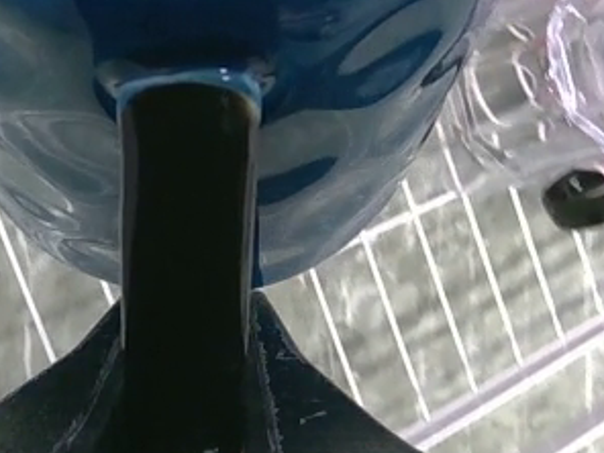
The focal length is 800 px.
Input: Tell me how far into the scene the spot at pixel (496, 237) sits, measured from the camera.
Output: 41.6 centimetres
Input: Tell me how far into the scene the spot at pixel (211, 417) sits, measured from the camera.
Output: 9.0 centimetres
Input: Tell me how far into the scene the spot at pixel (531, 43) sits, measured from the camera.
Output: 27.1 centimetres
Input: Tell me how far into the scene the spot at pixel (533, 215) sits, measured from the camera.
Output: 42.5 centimetres
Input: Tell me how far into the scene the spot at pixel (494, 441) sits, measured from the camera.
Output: 41.2 centimetres
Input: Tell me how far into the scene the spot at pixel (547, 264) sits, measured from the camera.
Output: 42.9 centimetres
